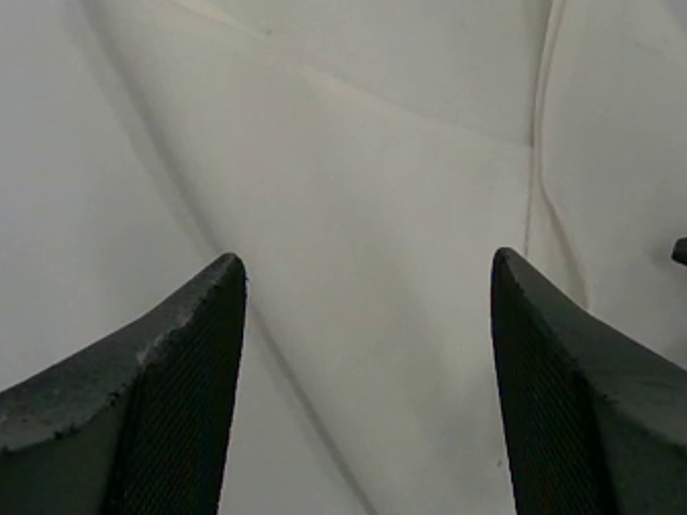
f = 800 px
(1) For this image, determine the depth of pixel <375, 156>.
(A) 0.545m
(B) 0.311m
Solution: B
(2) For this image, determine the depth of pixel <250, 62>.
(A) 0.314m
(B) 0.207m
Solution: A
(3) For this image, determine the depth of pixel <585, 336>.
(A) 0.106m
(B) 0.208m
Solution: A
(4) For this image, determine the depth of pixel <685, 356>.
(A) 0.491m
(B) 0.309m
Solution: B
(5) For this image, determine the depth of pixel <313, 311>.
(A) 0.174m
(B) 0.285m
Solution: B
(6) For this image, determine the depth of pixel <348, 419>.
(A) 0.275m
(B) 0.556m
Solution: A
